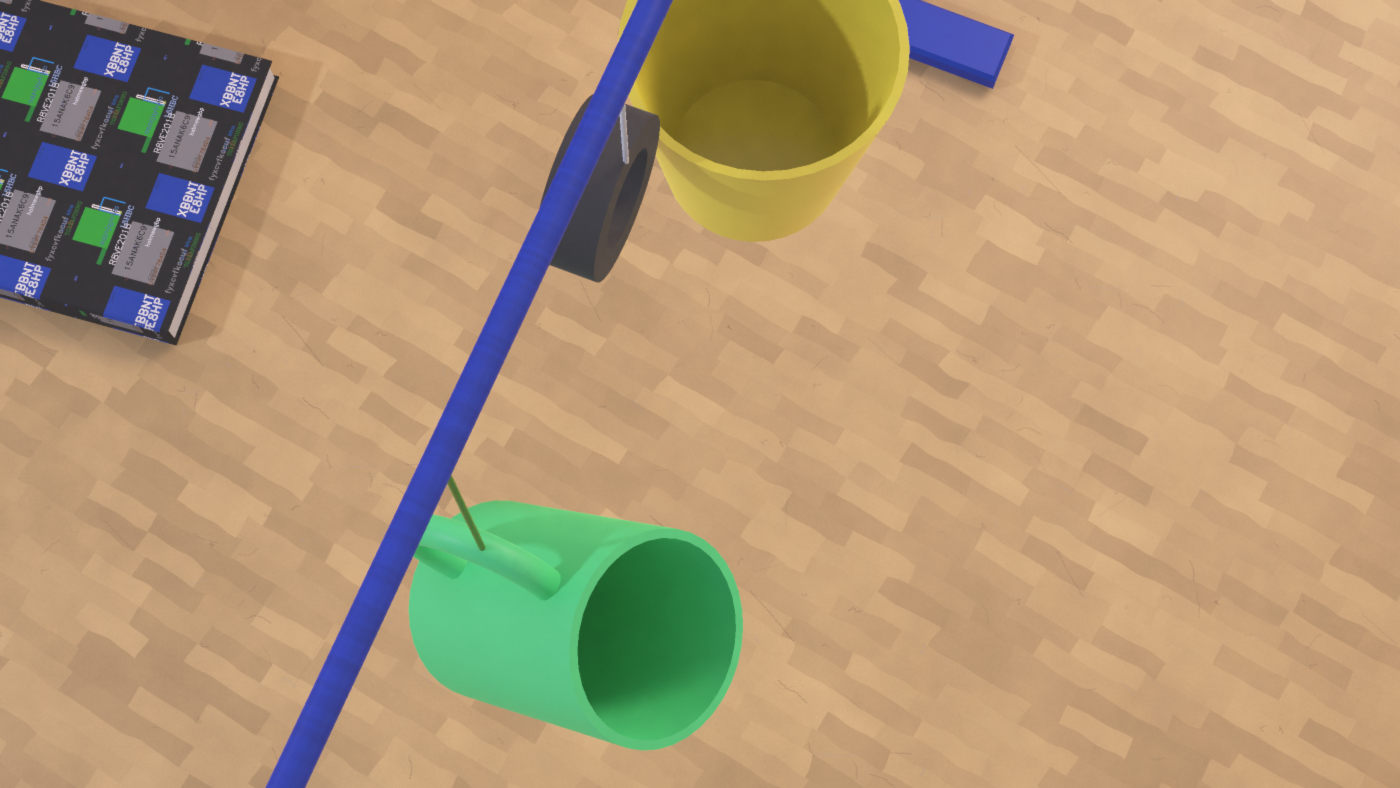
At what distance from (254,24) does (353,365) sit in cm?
20.1

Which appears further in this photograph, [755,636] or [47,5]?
[47,5]

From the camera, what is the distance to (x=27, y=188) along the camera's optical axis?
0.940 metres

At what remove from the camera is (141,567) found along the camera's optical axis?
0.902m

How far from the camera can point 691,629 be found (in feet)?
1.963

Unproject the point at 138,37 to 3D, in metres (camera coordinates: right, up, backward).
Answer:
(-0.292, 0.185, -0.965)

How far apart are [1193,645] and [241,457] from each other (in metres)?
0.474

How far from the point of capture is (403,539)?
436mm

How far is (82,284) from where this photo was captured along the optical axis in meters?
0.925

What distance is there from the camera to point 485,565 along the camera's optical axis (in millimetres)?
541

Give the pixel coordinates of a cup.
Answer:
[768, 104]

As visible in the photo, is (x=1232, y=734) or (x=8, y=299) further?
(x=8, y=299)

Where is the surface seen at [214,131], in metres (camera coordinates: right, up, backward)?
(-0.248, 0.134, -0.950)

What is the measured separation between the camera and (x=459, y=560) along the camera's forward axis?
589 mm

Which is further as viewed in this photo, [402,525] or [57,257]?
[57,257]

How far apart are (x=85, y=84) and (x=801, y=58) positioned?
0.471 m

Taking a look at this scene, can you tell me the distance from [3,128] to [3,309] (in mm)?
93

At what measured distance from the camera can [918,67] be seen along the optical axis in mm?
985
